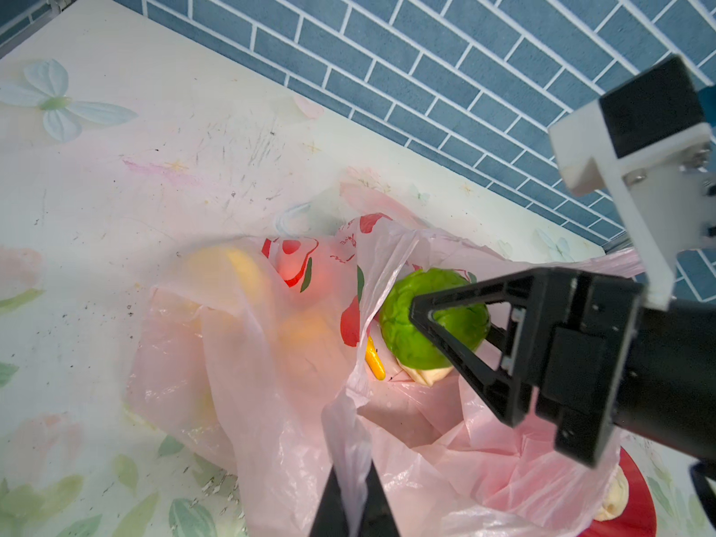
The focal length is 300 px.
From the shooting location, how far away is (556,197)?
0.731 metres

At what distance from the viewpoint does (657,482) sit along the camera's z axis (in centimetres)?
43.3

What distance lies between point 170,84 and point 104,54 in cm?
7.5

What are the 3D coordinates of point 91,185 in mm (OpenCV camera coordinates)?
(-262, -75, 296)

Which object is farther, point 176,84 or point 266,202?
point 176,84

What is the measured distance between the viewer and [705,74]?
54.2cm

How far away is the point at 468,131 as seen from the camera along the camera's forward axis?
617mm

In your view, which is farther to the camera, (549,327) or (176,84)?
(176,84)

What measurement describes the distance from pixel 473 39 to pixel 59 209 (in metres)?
0.580

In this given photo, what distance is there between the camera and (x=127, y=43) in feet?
1.381

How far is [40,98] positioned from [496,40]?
1.971 feet

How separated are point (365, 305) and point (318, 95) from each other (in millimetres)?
496

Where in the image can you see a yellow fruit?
(225,275)

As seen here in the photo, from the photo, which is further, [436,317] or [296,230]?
[296,230]

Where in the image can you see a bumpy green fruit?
(405, 340)

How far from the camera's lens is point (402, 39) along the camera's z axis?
50.6cm

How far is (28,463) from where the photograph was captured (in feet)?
0.591

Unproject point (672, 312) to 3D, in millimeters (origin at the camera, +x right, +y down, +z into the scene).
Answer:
(107, 14, 105)

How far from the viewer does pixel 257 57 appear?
0.527 meters
